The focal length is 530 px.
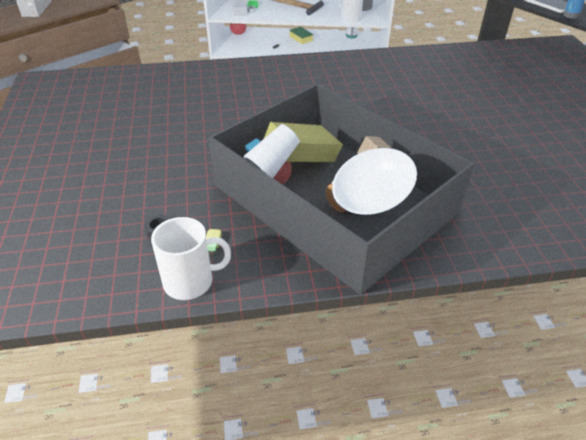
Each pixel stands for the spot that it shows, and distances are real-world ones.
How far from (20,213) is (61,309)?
10.92 inches

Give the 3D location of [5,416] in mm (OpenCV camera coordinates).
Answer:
(-865, 592, 1594)

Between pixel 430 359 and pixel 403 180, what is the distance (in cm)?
97.5

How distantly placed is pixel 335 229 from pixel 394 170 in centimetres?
20.7

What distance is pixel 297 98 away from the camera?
3.758 ft

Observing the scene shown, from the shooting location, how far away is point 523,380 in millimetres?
1688

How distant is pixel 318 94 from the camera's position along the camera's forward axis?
1182 millimetres

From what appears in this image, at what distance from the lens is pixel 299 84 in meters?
1.409

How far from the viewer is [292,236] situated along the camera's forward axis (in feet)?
3.180

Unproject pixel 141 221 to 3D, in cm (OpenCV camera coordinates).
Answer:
(-29.4, 0.4, 102.4)

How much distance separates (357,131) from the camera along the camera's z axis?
1.147 metres

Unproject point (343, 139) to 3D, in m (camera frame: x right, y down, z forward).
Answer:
(0.114, -0.180, 1.191)

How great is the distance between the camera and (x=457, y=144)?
1.215 m

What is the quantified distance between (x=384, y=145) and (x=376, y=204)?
0.136m

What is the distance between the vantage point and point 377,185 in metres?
0.987

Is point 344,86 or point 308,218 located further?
point 344,86

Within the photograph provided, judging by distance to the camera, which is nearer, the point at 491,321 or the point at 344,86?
the point at 344,86

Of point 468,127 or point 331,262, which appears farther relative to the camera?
point 468,127

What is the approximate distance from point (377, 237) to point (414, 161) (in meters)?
0.300

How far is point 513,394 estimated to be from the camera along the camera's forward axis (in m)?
1.653

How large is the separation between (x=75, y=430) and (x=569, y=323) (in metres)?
1.651

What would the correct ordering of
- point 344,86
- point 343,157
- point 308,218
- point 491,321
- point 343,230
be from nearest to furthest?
point 343,230
point 308,218
point 343,157
point 344,86
point 491,321

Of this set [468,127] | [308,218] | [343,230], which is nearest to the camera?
[343,230]
